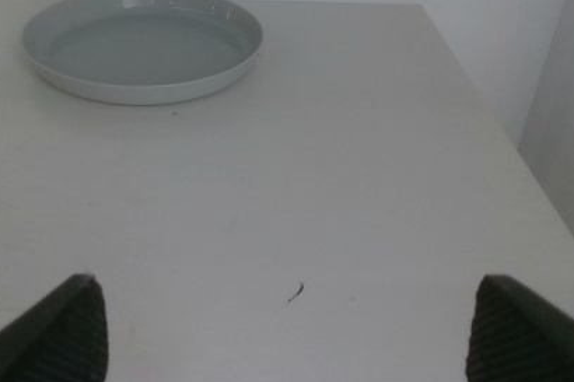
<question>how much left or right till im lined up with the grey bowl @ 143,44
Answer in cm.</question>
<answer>10.5 centimeters to the left</answer>
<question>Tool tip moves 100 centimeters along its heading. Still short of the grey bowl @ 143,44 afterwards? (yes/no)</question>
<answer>no</answer>
